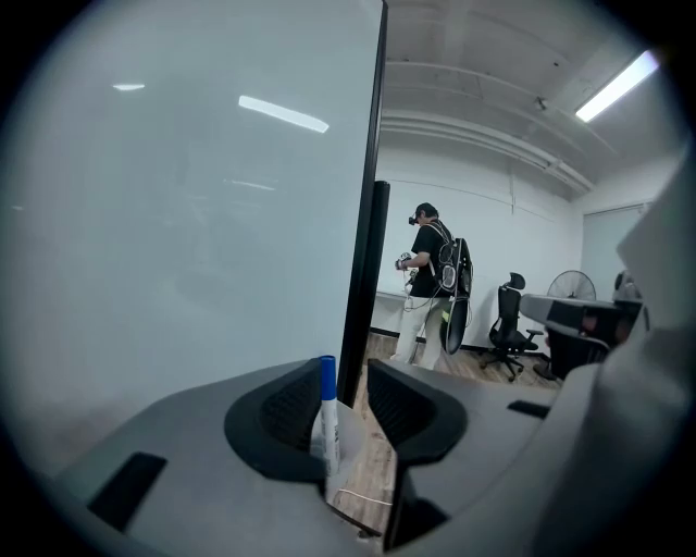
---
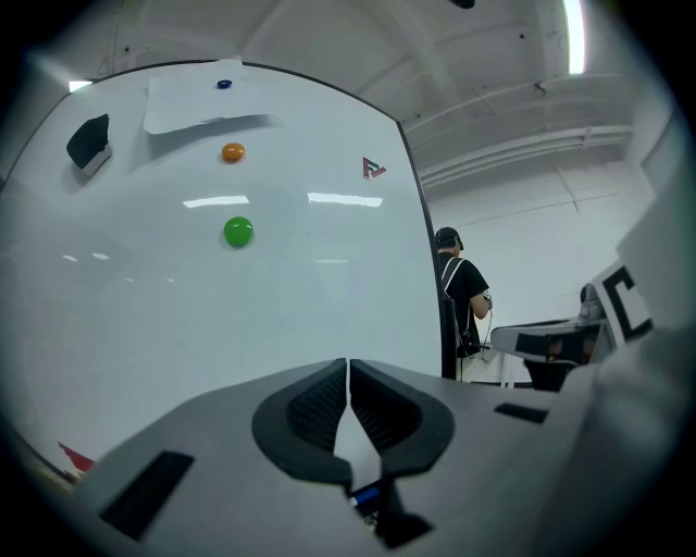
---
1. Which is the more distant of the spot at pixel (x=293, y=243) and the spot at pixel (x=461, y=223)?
The spot at pixel (x=461, y=223)
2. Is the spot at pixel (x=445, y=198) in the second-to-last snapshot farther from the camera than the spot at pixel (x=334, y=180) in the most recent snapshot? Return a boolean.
True
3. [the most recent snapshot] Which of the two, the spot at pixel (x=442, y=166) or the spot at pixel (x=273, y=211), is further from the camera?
The spot at pixel (x=442, y=166)
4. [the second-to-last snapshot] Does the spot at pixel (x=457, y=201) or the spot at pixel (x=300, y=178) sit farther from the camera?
The spot at pixel (x=457, y=201)
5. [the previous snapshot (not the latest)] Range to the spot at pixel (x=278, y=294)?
0.3 ft
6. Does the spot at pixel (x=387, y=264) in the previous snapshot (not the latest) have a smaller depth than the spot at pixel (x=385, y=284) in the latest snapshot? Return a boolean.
False
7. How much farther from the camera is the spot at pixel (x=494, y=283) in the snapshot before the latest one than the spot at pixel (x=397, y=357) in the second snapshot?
5.3 ft
